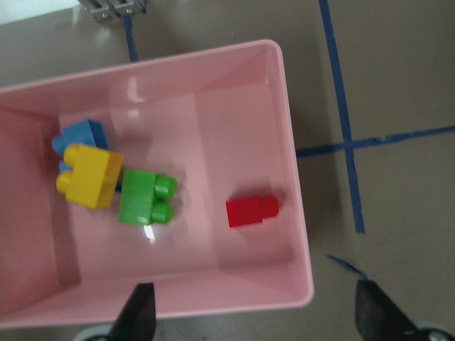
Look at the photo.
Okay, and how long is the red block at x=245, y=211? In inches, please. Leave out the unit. 2.3
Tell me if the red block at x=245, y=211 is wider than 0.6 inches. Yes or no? yes
